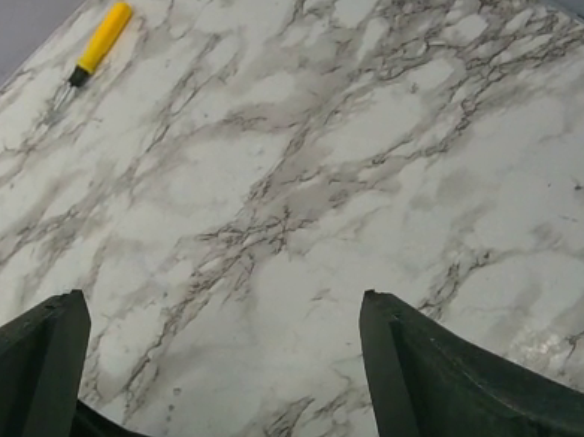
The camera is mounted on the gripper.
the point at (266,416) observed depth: 376 mm
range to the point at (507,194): 377 mm
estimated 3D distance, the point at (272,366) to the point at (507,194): 186 mm
